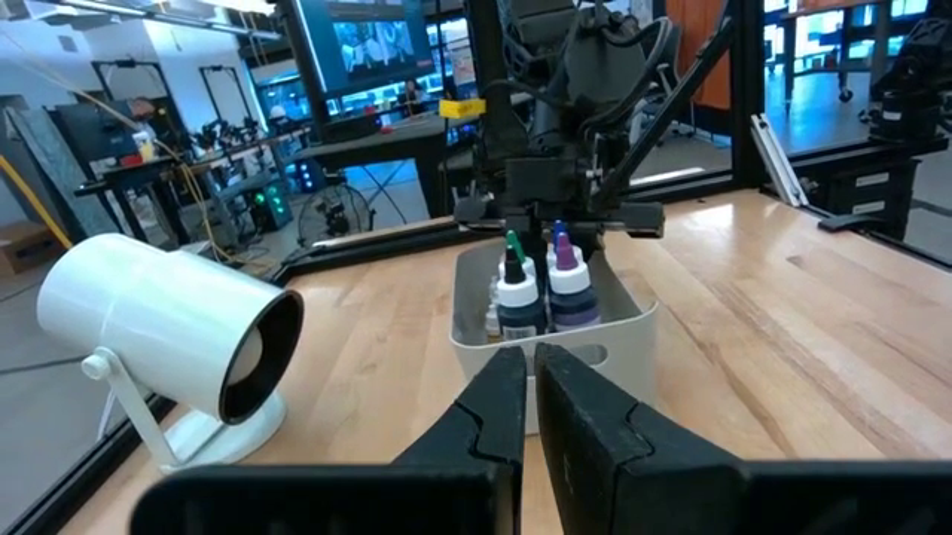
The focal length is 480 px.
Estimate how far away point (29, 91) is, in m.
3.947
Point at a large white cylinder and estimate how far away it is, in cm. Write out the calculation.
Pixel: (137, 299)
Opposite edges: (139, 383), (194, 256)
Size in the image = sqrt((194 - 139)^2 + (383 - 256)^2) = 138 px
Real size: about 9.8 cm
Depth = focal length * real size / size in the image = 480 * 9.8 / 138 = 34.1 cm
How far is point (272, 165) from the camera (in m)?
4.493
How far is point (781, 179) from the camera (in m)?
0.655
